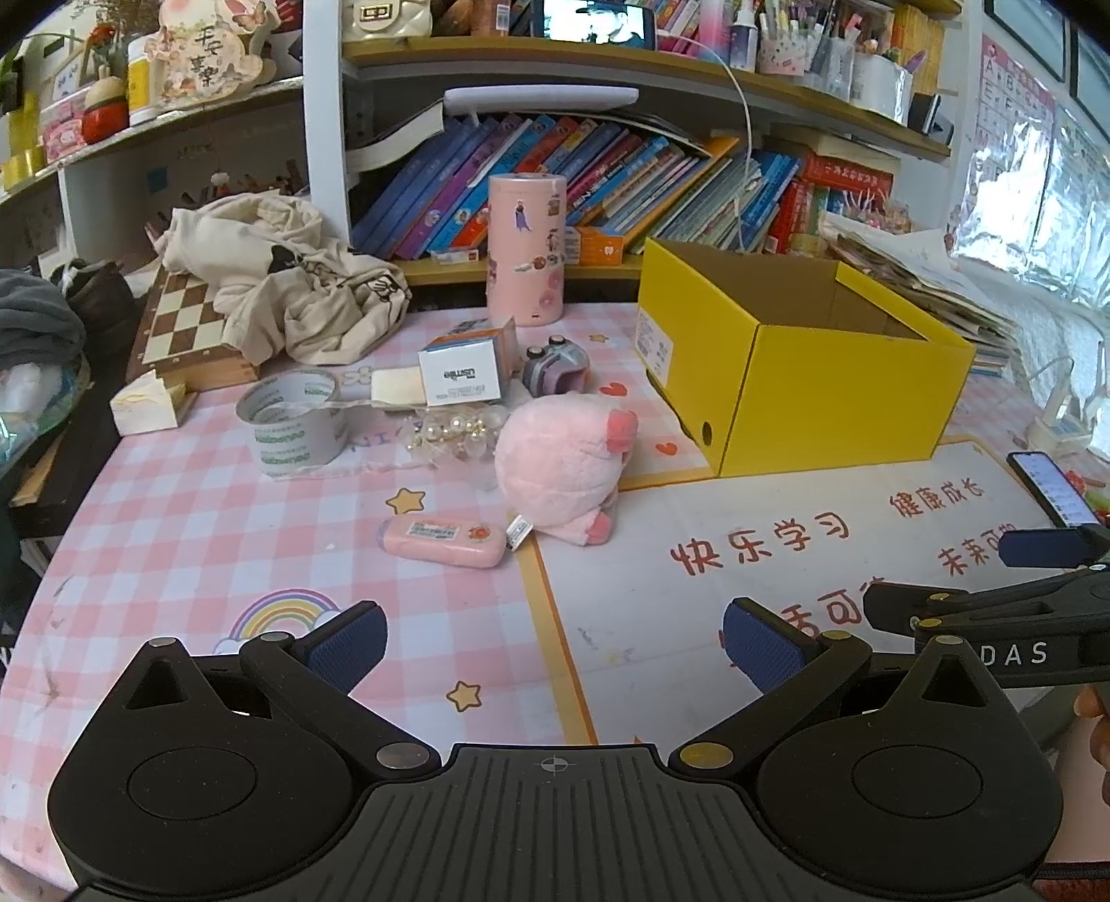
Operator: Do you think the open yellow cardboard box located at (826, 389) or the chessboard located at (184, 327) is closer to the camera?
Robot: the open yellow cardboard box
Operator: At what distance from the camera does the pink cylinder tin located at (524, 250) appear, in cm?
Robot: approx. 49.8 cm
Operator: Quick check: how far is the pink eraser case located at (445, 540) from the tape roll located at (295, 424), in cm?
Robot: approx. 14.3 cm
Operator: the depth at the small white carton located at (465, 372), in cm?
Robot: approx. 33.9 cm
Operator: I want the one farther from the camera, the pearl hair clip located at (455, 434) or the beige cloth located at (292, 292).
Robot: the beige cloth
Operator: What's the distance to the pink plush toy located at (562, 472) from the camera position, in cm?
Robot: approx. 27.1 cm
